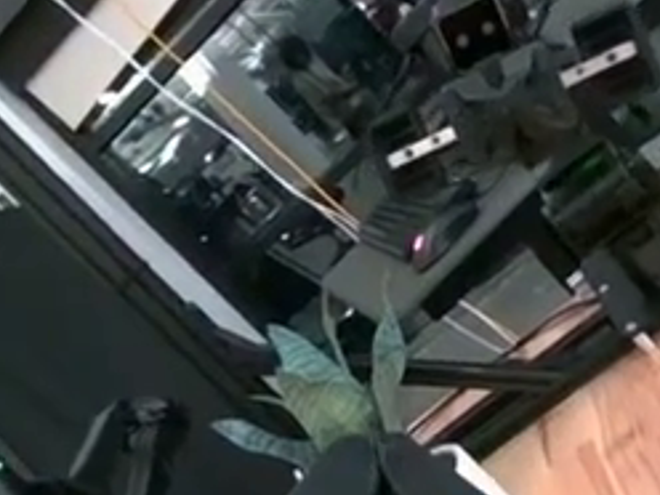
Query: What's the distance to the spot at pixel [642, 200] from the camera position?
1: 0.75 metres
2: 0.48 metres
Result: 1
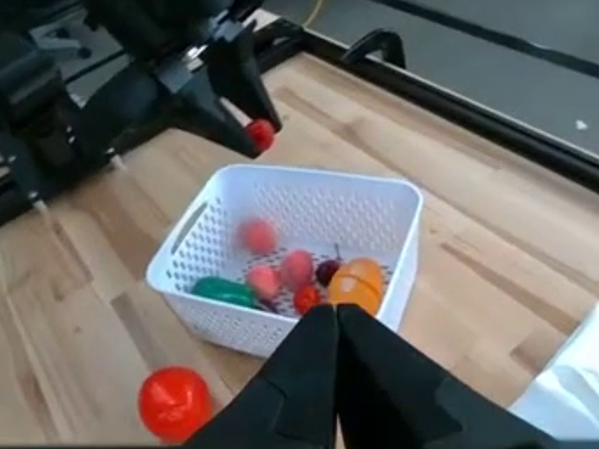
Query: What's the distance to the spot at pixel [44, 255] from the camera position?
1: 0.32 metres
2: 0.63 metres
Result: 2
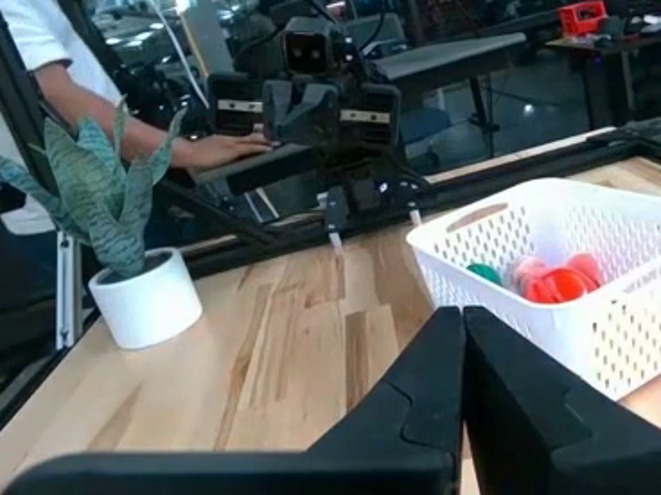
Query: What's the distance to the spot at pixel [388, 234] from the camera position?
1: 1.57 metres
2: 0.35 metres
3: 0.74 metres
Result: 3
